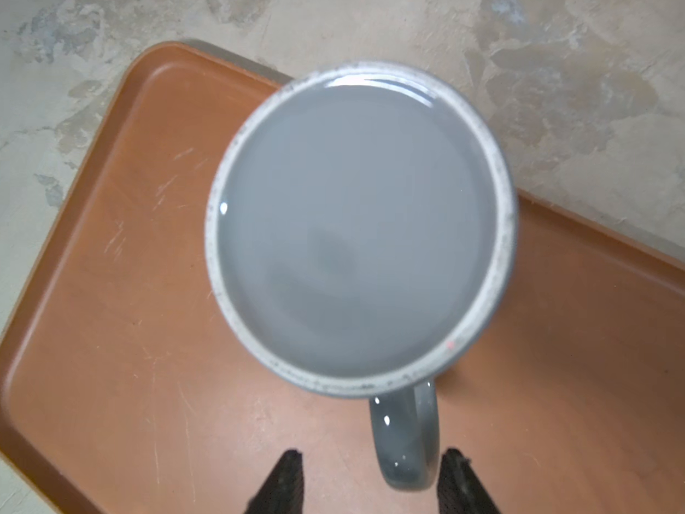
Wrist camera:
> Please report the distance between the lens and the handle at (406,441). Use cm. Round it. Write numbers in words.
Ten centimetres.
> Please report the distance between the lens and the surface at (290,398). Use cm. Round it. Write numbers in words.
Twenty-one centimetres.
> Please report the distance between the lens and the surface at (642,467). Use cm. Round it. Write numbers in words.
Fifteen centimetres.
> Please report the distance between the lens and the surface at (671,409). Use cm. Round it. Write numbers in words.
Fifteen centimetres.
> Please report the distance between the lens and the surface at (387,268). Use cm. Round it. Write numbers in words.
Nine centimetres.
